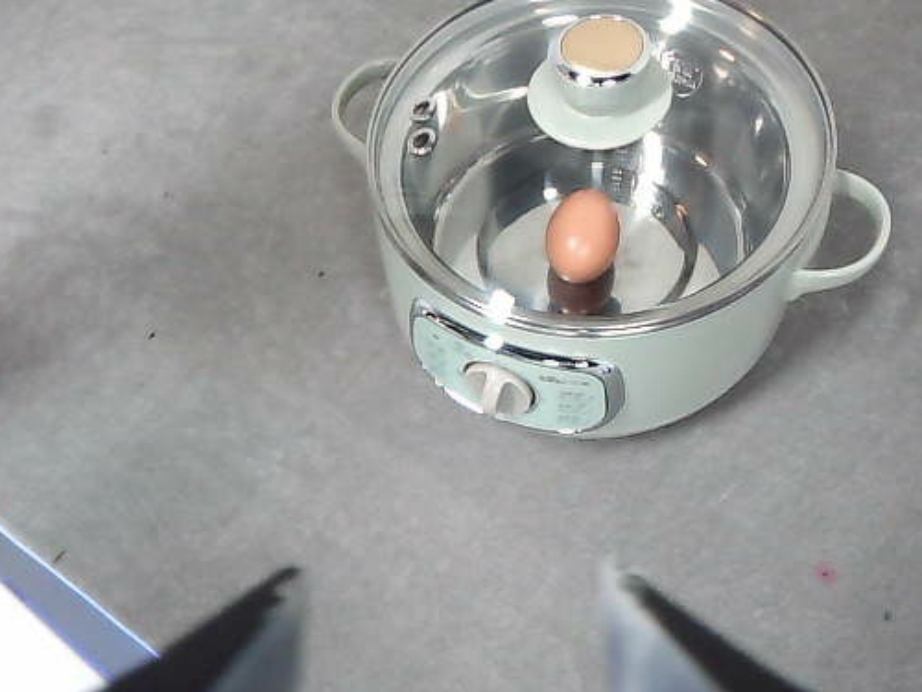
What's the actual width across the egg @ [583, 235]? My estimate is 4.1 centimetres.
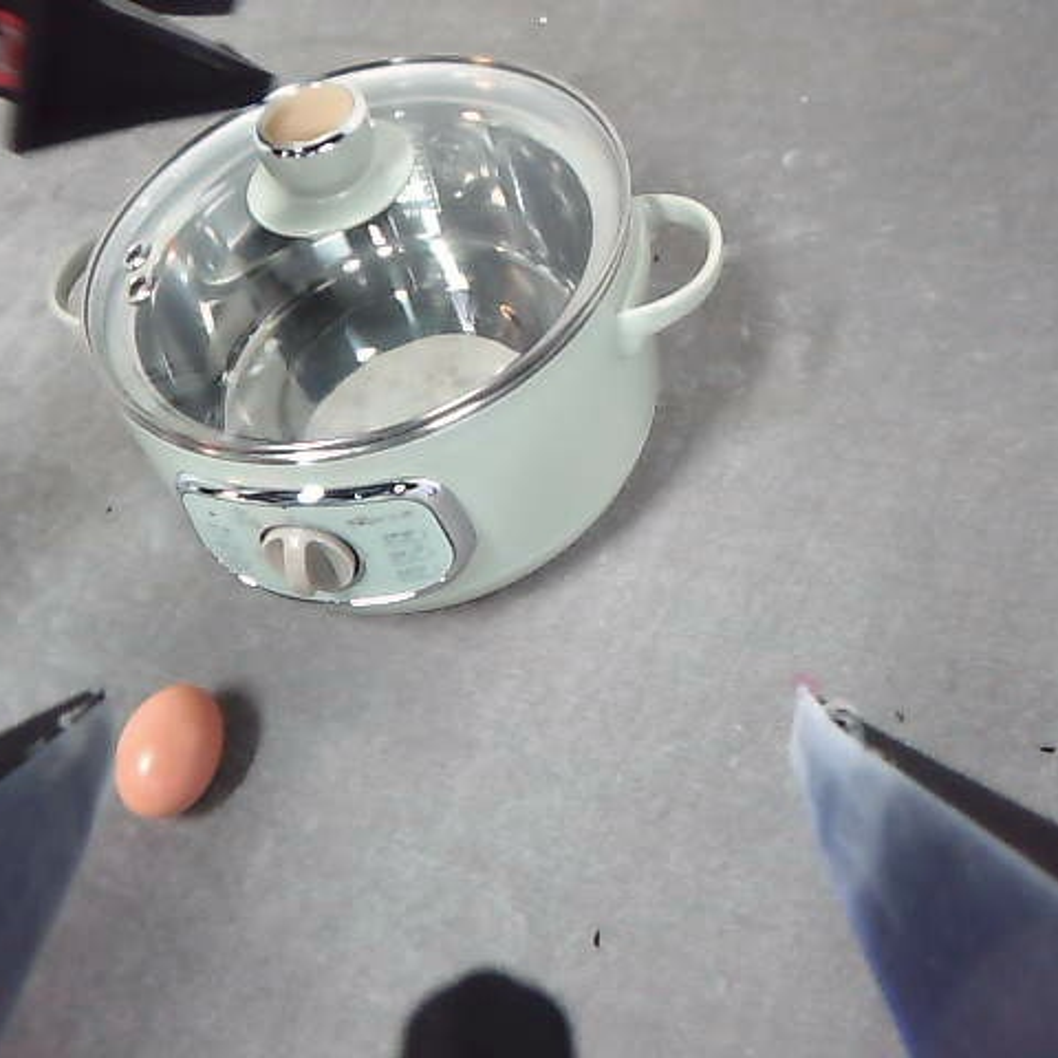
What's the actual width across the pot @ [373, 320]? My estimate is 24.4 centimetres.
